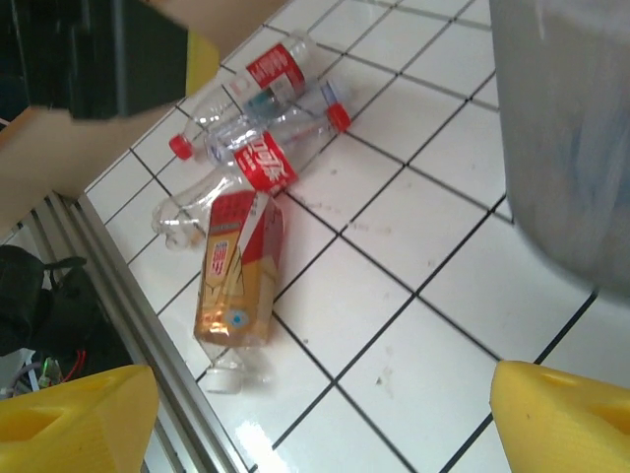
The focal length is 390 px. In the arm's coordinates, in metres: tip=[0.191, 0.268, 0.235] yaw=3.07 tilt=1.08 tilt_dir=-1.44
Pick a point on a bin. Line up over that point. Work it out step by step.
Bin: pixel (561, 49)
Going straight down, the gripper lands at: (441, 455)
Offset right in the image ≈ 0.093 m
Offset up in the image ≈ 0.120 m
Image right, in the arm's axes = (cos(yaw), sin(yaw)) = (cos(3.07), sin(3.07)) = (-0.997, 0.072)
Image up, in the arm's axes = (-sin(yaw), cos(yaw)) = (-0.072, -0.997)
Move = offset right × image right + offset up × image up = 0.093 × (-0.997, 0.072) + 0.120 × (-0.072, -0.997) = (-0.101, -0.113) m
Goal = tip + move = (0.191, 0.268) + (-0.101, -0.113) = (0.090, 0.155) m
Length of the move = √((-0.101)² + (-0.113)²) = 0.152 m
Lined up before moving (within 0.02 m)? 0.152 ≥ 0.02, so no
